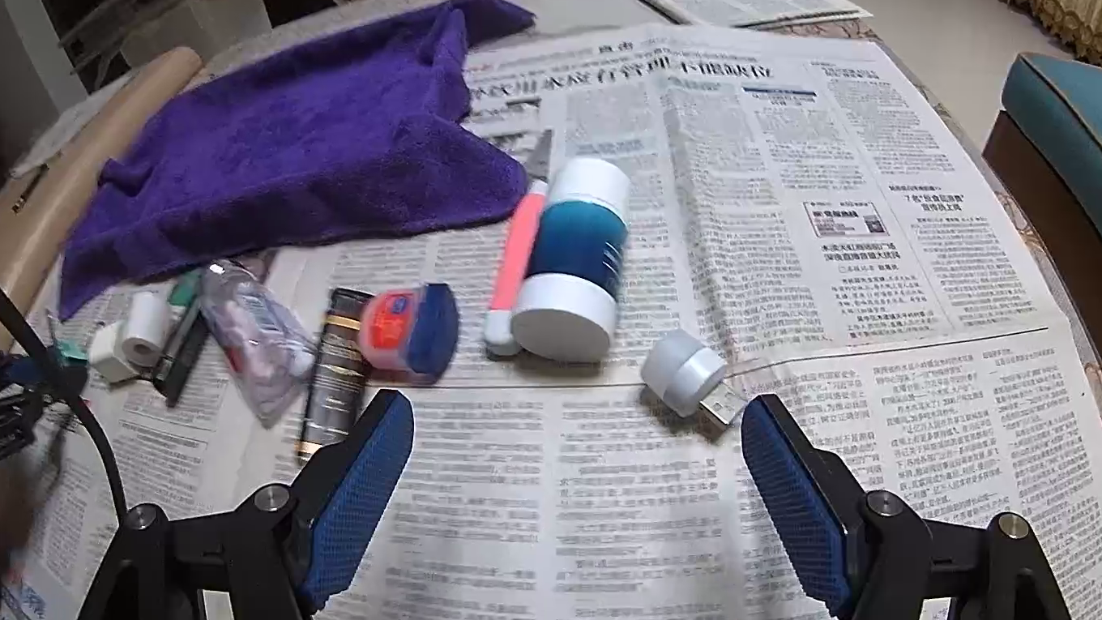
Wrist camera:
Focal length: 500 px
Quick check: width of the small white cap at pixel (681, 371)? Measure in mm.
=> Approximately 24 mm
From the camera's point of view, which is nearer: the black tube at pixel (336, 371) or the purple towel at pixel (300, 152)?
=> The black tube
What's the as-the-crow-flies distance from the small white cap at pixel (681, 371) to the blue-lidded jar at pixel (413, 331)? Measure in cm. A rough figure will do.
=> Approximately 10 cm
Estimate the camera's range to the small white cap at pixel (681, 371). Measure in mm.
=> Approximately 153 mm
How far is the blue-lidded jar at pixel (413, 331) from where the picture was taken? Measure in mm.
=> Approximately 175 mm
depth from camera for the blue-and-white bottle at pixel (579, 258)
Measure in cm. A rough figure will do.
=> Approximately 17 cm
